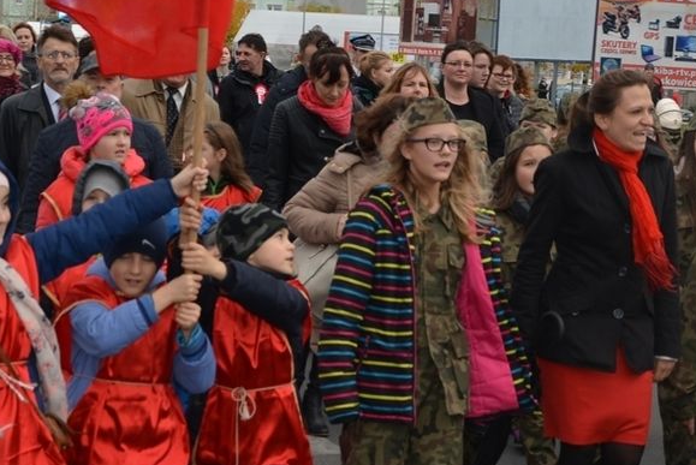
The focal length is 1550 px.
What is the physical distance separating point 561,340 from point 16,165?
4.13m

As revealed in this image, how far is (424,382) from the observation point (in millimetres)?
5358

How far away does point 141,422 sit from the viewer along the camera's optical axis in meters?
4.70

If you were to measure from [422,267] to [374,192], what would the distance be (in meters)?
0.32

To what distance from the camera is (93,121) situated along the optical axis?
238 inches

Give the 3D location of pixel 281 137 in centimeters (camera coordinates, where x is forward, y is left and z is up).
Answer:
(881, 38, 54)

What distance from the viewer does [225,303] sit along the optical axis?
502 cm

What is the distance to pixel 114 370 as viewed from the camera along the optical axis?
15.4 feet

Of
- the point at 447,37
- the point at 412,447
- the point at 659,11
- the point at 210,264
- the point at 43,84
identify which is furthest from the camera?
the point at 447,37

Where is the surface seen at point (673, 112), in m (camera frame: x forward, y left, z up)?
(11.18, -2.35, 0.87)

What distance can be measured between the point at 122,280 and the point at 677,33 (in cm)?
2495

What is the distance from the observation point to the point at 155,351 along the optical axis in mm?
4701

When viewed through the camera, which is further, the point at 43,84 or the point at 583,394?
the point at 43,84

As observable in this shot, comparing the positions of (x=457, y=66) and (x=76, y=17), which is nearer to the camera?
(x=76, y=17)

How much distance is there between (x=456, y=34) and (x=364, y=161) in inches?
1326

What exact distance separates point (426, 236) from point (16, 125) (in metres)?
3.88

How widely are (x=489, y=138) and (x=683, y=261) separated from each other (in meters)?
2.82

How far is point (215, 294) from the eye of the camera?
506cm

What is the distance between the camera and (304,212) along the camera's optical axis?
709 centimetres

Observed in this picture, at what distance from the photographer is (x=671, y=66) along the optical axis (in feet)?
92.8

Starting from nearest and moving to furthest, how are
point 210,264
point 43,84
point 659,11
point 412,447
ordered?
point 210,264, point 412,447, point 43,84, point 659,11

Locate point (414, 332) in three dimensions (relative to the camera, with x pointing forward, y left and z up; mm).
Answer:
(5377, -229, -346)

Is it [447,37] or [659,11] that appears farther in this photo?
[447,37]
